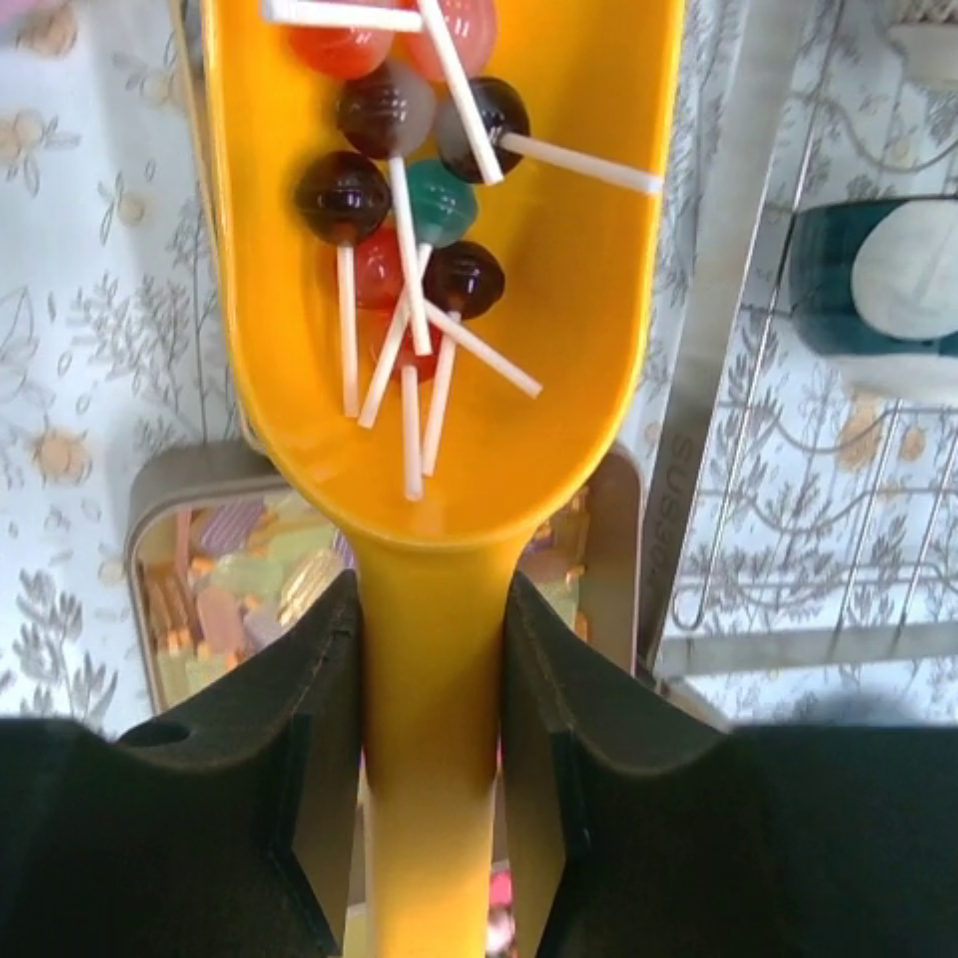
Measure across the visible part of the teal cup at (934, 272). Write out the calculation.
True size ≈ 6.6 cm
Edges: (934, 200), (934, 404)
Size in pixels = 404 − 200 = 204 px
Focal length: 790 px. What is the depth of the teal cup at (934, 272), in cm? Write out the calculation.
Distance = focal length × true size / size in pixels = 790 × 6.6 / 204 = 25.6 cm
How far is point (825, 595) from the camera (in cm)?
42.3
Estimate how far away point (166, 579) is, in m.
0.291
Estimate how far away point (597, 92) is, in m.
0.101
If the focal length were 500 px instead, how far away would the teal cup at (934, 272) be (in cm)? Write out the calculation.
Distance = focal length × true size / size in pixels = 500 × 6.6 / 204 = 16.2 cm
